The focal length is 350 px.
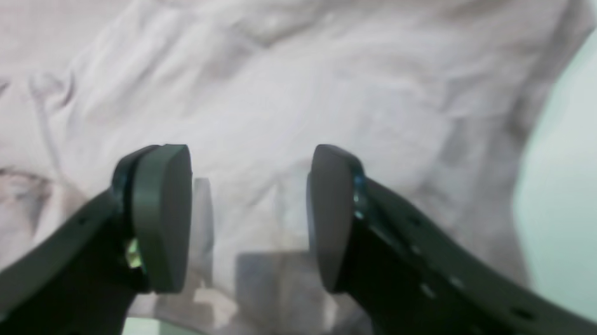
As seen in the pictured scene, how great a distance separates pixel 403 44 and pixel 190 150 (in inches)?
4.12

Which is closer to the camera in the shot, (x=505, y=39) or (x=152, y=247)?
(x=152, y=247)

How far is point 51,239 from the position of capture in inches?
2.68

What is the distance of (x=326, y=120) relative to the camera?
150 mm

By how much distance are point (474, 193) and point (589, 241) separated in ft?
0.197

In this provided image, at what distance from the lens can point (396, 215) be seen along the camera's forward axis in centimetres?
7.9

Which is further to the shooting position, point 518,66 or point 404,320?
point 518,66

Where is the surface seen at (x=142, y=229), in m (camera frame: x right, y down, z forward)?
(-0.036, 0.015, 0.077)

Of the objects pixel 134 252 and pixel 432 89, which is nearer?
pixel 134 252

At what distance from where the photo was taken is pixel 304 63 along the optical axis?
6.36 inches

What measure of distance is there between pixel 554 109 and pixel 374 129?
83 mm

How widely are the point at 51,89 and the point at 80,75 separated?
0.015 m

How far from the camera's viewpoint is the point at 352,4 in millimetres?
162

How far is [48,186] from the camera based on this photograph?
0.546 feet

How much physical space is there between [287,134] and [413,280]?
94 millimetres

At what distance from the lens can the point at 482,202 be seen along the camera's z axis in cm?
15.8

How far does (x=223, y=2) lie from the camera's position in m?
0.165

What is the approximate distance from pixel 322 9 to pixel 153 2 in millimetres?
81

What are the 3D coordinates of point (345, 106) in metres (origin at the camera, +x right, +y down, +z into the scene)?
(0.020, -0.026, 0.152)

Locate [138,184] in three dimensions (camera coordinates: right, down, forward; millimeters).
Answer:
(-38, 4, 79)

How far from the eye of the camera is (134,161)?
0.084m
